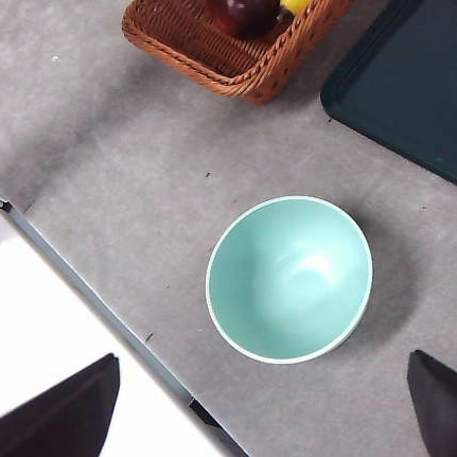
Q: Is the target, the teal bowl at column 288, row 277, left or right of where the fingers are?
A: right
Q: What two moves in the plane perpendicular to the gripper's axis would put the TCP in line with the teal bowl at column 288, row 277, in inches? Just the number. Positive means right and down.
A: (0.8, 3.2)
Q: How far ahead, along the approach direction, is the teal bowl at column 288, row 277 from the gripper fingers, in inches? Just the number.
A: 9.5
